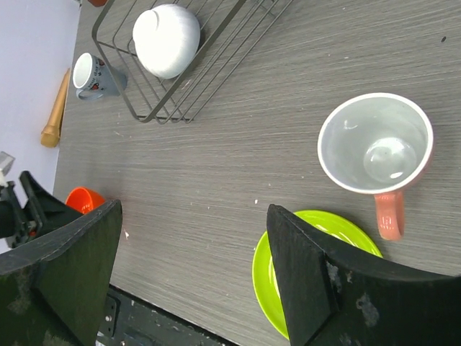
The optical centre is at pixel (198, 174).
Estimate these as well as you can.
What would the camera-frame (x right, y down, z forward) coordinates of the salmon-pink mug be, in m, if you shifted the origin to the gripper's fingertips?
0.188, -0.051, 0.173

